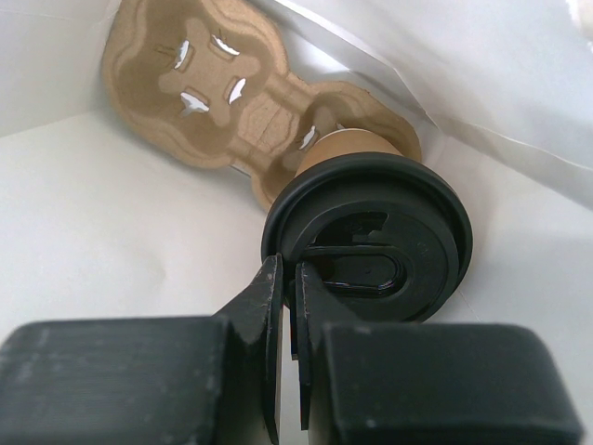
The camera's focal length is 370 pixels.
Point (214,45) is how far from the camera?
25.7 cm
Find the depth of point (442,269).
14.2 cm
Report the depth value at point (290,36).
25.4 cm
